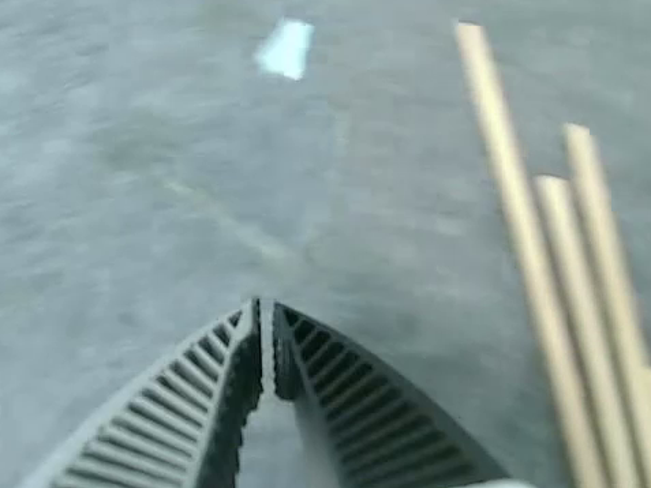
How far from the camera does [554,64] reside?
0.189 meters

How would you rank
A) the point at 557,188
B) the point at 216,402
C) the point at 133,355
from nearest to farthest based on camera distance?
the point at 216,402
the point at 133,355
the point at 557,188

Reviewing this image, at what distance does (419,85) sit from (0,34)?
124 millimetres

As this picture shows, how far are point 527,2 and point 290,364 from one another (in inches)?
5.70

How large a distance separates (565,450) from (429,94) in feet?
0.339

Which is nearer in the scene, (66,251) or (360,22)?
(66,251)

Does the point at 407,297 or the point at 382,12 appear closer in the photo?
the point at 407,297

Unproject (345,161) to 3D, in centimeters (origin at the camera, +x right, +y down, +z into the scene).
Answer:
(0.6, -2.4, 17.5)

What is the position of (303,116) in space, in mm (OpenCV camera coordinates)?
(-6, -37, 177)

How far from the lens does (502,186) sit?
177 millimetres

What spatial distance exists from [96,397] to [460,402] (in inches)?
3.61

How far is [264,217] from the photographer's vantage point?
16.9 centimetres

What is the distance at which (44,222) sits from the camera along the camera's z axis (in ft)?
0.537

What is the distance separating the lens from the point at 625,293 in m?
0.172

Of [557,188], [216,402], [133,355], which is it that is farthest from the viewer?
[557,188]

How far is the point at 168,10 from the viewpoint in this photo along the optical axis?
183 mm

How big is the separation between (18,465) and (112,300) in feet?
0.145

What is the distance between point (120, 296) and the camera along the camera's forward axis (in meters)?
0.160

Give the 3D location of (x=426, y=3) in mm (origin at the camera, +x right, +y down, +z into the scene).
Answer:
(31, -75, 190)

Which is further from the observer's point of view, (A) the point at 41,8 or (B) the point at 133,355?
(A) the point at 41,8

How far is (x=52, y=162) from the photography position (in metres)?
0.168

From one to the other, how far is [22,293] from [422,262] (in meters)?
0.106

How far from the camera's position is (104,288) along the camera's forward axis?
0.527 feet
